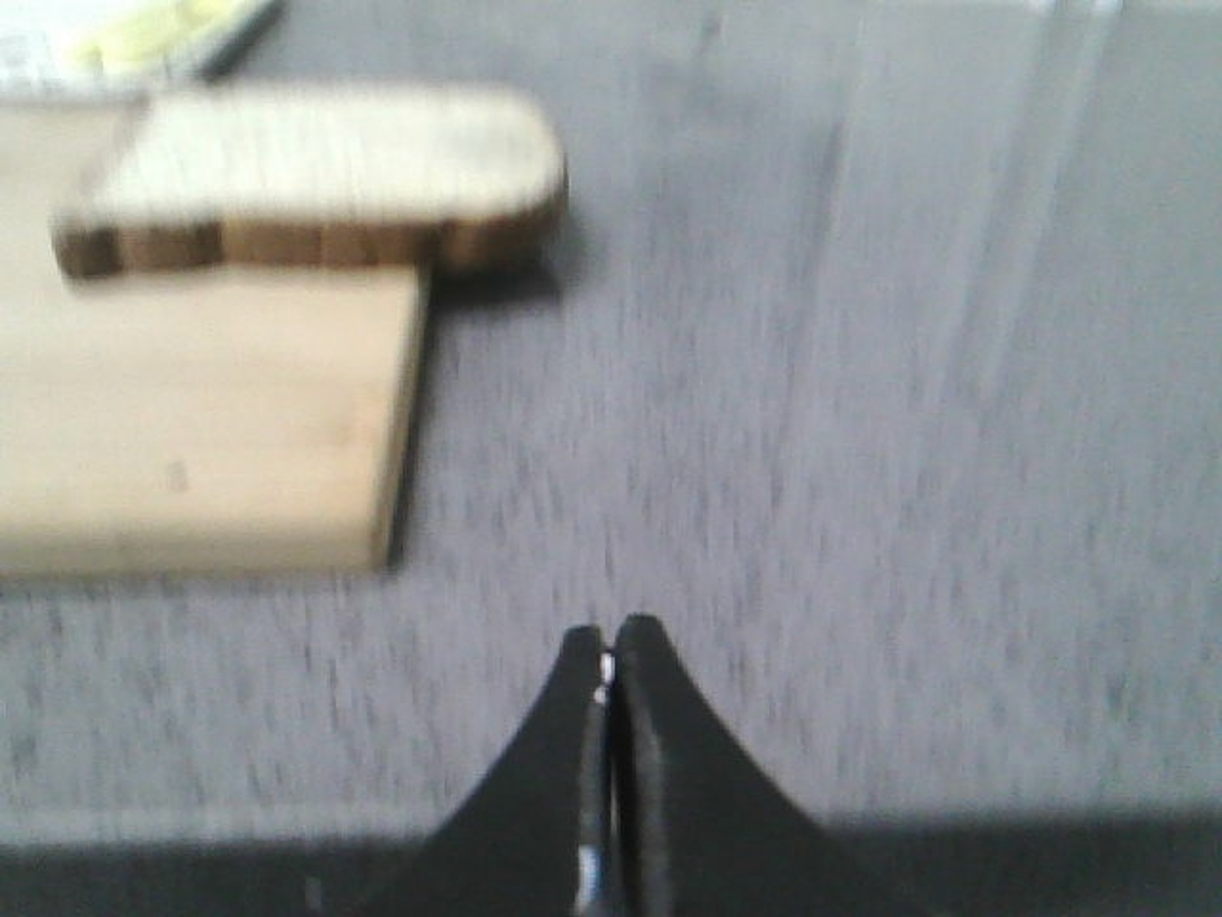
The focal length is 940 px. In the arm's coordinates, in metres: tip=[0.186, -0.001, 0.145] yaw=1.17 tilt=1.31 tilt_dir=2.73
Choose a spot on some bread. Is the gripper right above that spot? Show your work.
Bread: pixel (329, 176)
Where the gripper would land: (625, 905)
Error right in the picture ≈ -0.086 m
Error up in the picture ≈ 0.200 m
Picture right, in the arm's axes = (cos(yaw), sin(yaw)) = (cos(1.17), sin(1.17)) = (0.390, 0.921)
Picture up, in the arm's axes = (-sin(yaw), cos(yaw)) = (-0.921, 0.390)
Move = error right × picture right + error up × picture up = -0.086 × (0.390, 0.921) + 0.200 × (-0.921, 0.390) = (-0.218, -0.001) m
New position = tip + move = (0.186, -0.001) + (-0.218, -0.001) = (-0.032, -0.002) m
Distance to move = √((-0.218)² + (-0.001)²) = 0.218 m
Lined up (within 0.02 m)? 0.218 ≥ 0.02, so no
